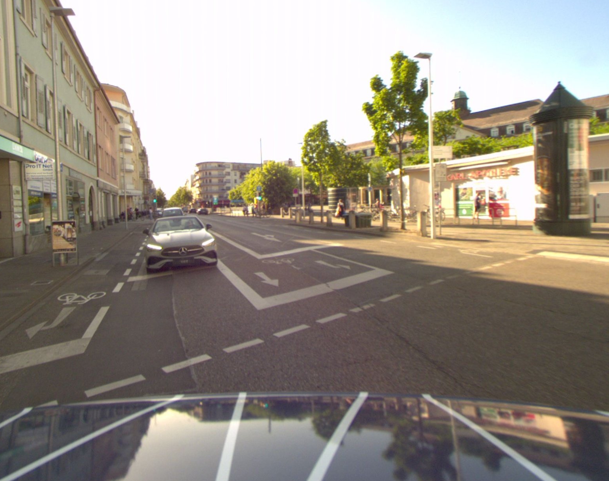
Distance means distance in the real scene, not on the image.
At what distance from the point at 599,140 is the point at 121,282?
20920 millimetres

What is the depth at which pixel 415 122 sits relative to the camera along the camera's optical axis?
675 inches

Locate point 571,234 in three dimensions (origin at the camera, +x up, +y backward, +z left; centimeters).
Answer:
(31, -1412, -887)

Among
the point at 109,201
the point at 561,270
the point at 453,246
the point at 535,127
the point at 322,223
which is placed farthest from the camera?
the point at 109,201

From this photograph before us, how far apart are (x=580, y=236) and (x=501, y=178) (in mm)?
11288

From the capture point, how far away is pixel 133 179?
174 ft

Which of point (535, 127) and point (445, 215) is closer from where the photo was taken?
point (535, 127)

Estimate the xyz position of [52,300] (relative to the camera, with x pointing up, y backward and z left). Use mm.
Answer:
(-1194, -6315, 4932)

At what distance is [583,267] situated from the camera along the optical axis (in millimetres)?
9104

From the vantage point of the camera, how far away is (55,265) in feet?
32.2

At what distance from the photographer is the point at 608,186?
61.6 ft

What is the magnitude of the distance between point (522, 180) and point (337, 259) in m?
17.2

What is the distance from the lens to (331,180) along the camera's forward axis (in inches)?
1482

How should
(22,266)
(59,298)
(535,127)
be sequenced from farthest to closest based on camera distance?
(535,127) > (22,266) > (59,298)

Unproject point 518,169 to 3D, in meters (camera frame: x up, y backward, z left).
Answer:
(4.16, -22.66, -11.78)

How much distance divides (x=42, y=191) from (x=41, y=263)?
4725mm

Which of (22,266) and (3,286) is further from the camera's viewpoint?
(22,266)

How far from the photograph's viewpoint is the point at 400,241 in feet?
48.2

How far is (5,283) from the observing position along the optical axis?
743 centimetres

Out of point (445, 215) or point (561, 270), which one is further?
point (445, 215)

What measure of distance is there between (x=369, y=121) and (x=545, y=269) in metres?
11.6

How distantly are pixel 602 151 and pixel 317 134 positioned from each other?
47.3 feet

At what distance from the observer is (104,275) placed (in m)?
8.88
